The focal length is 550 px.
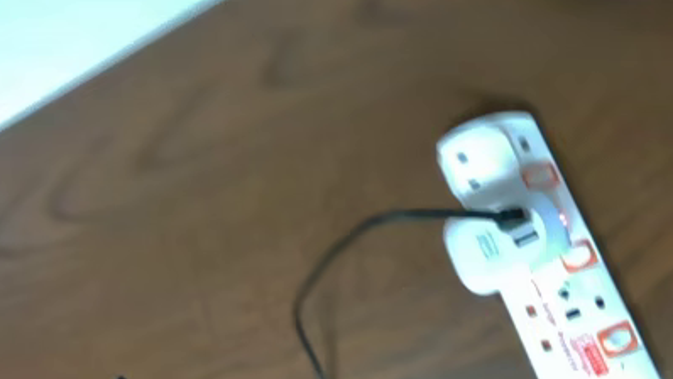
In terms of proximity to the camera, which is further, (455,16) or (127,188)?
(127,188)

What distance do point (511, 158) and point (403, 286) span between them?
0.119 meters

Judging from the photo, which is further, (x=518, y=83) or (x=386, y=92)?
(x=386, y=92)

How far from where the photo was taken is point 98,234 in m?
0.505

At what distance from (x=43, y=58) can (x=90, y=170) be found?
0.100 meters

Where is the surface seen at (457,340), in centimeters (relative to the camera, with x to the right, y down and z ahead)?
(8.3, 10.3, 36.5)

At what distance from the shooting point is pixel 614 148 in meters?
0.344

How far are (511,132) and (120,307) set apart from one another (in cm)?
35.2

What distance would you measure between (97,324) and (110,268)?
49 millimetres

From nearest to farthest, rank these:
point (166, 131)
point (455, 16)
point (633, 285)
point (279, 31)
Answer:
point (633, 285), point (455, 16), point (279, 31), point (166, 131)

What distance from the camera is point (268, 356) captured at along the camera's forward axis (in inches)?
16.55

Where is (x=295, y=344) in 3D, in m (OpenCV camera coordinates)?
(-0.030, 0.116, 0.413)

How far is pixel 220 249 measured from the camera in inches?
17.82

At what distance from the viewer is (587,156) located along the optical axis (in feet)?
1.148

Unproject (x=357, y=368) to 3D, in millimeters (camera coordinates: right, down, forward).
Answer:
(16, 128, 390)

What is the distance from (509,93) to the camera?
378mm

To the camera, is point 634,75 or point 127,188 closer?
point 634,75

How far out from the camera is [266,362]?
1.378 feet

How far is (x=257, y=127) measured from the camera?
1.498 feet

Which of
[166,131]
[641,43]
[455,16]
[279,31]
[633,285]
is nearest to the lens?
[633,285]

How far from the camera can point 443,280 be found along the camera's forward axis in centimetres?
37.5

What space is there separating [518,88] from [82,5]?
0.342 m

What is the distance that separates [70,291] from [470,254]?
14.61 inches
